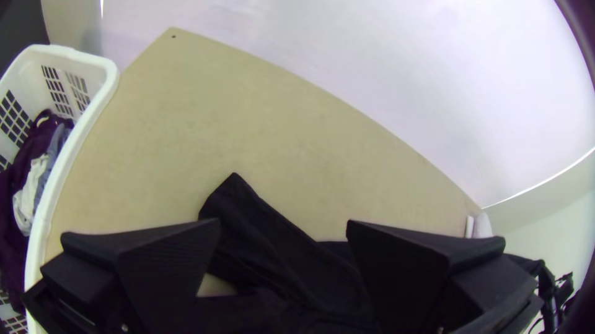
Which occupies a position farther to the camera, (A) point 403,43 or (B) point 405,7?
(A) point 403,43

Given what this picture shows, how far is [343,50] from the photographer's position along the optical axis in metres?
0.389

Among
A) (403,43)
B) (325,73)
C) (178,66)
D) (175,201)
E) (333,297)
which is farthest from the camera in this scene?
(325,73)

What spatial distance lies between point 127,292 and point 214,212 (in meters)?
0.169

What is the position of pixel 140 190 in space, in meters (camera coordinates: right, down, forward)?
(-0.150, 0.021, 0.189)

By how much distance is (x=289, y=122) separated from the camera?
11.77 inches

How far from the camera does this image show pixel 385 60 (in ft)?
1.240

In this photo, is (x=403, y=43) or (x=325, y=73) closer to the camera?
(x=403, y=43)

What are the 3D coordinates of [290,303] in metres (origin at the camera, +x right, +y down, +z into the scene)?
(0.009, 0.147, 0.205)

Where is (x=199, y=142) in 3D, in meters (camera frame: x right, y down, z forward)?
(-0.097, -0.033, 0.235)

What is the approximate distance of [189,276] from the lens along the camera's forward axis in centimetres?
7.2

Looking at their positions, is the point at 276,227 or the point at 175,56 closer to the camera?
the point at 276,227

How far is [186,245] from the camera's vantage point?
7.1 centimetres

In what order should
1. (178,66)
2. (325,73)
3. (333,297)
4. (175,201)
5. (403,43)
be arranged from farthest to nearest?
1. (325,73)
2. (403,43)
3. (178,66)
4. (333,297)
5. (175,201)

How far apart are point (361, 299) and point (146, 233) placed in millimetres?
277

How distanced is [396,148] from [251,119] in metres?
0.302

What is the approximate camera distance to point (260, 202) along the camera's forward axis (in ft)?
0.758

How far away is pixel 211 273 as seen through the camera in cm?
19.2

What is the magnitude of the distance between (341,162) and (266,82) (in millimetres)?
168

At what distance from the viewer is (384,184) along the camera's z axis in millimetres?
338

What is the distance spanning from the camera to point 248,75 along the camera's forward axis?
0.300 m

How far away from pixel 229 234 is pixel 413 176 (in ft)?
1.257

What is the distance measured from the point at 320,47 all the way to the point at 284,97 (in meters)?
0.189
